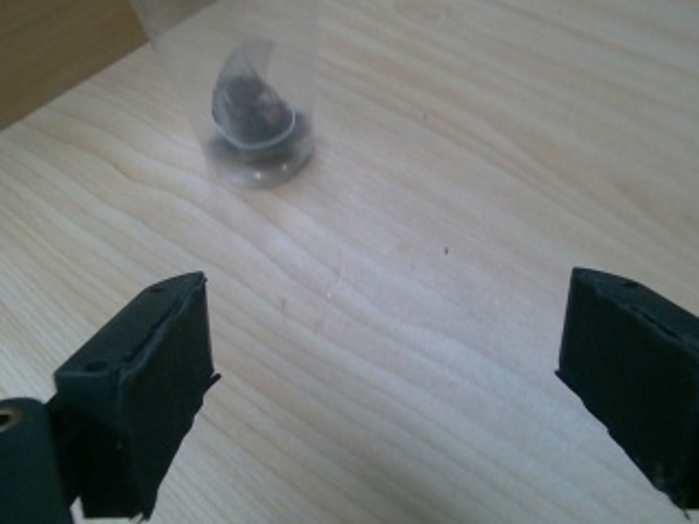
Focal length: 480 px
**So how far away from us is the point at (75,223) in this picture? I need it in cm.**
19.7 centimetres

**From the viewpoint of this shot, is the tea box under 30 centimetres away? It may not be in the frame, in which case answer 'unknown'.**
unknown

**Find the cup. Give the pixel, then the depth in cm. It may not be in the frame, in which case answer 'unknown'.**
(247,99), 17.9 centimetres

